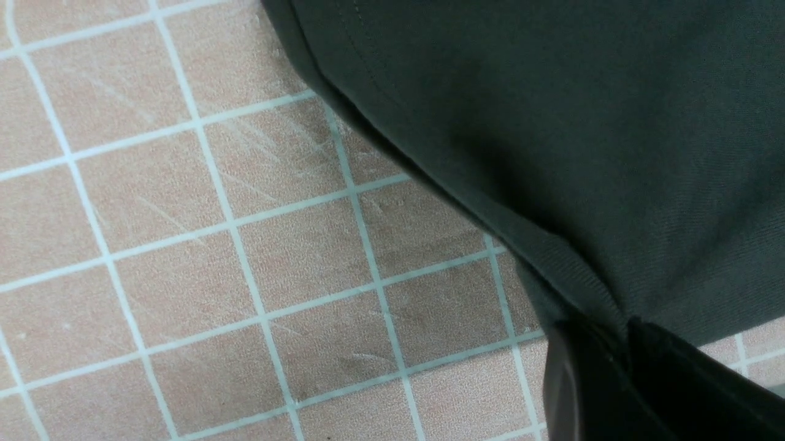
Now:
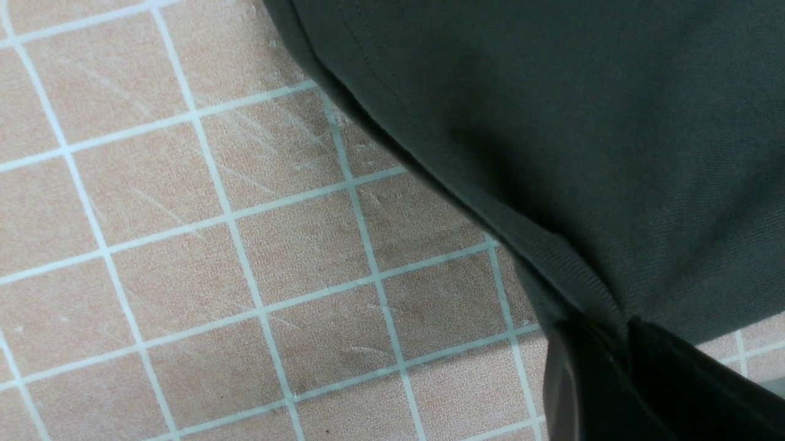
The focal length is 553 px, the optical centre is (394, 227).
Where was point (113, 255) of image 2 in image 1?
[115, 262]
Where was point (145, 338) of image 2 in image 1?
[147, 345]
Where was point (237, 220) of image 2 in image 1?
[239, 228]
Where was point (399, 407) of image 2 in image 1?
[400, 414]
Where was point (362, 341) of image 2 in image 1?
[364, 348]
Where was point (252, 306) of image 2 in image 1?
[254, 313]
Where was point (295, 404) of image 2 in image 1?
[297, 411]
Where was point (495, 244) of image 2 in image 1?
[497, 251]
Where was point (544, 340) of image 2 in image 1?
[545, 345]
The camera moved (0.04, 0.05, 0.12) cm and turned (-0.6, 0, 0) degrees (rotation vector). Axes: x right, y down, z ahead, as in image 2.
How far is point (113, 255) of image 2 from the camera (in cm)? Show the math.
Same point in image 1: (115, 262)
Lens distortion: small
With the camera's turn undone = (115, 262) rotated by (0.6, 0, 0) degrees = (115, 256)
Shift in x = 115 - 113 = 2 px, too small to triangulate
Depth by eye ≈ 21.5 cm
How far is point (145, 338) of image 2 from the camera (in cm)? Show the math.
Same point in image 1: (147, 345)
Lens distortion: small
With the camera's turn undone = (147, 345) rotated by (0.6, 0, 0) degrees = (148, 339)
Shift in x = 148 - 145 = 3 px, too small to triangulate
Depth by eye ≈ 22.1 cm
